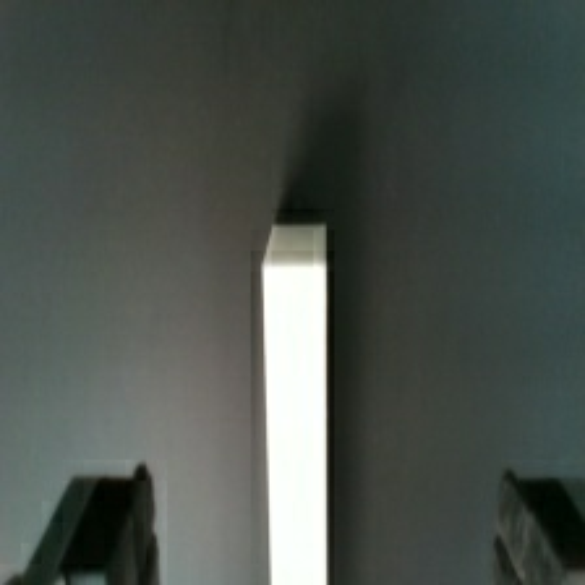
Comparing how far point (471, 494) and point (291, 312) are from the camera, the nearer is point (291, 312).
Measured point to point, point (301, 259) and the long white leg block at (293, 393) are 0.025 metres apart.
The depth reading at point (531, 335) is 0.163 metres.
